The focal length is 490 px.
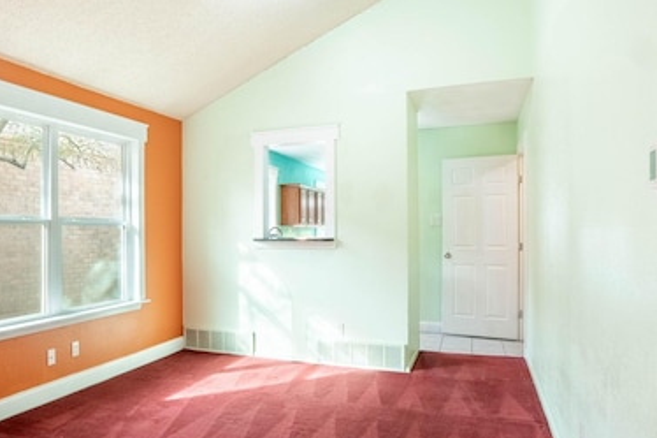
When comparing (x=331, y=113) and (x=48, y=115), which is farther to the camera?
(x=331, y=113)

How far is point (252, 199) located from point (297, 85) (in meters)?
1.11

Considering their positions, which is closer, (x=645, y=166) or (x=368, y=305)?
(x=645, y=166)

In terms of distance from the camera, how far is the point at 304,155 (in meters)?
6.49

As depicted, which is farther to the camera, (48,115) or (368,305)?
(368,305)

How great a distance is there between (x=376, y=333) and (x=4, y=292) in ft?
9.31

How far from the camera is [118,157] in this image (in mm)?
3906

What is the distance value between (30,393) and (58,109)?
1.92 meters

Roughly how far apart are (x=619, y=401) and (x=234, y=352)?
3.39m

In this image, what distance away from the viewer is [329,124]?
14.1ft

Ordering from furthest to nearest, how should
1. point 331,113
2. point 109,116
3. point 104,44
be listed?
1. point 331,113
2. point 109,116
3. point 104,44

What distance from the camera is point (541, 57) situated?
133 inches

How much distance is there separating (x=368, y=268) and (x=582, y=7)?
2504 millimetres

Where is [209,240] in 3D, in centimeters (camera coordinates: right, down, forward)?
(-117, 20, 456)

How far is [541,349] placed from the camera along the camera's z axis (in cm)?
354

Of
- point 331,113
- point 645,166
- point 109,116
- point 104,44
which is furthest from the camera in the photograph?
point 331,113

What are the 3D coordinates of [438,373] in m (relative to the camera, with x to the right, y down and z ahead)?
(0.84, 1.25, 4.13)

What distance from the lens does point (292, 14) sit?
3755mm

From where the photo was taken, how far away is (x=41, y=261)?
10.1 feet

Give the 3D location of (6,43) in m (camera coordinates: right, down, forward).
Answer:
(-1.92, -1.05, 2.62)

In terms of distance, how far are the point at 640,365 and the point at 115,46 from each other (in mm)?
3190

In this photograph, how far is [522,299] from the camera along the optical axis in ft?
17.3

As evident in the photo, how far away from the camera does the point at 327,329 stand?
4.27 meters
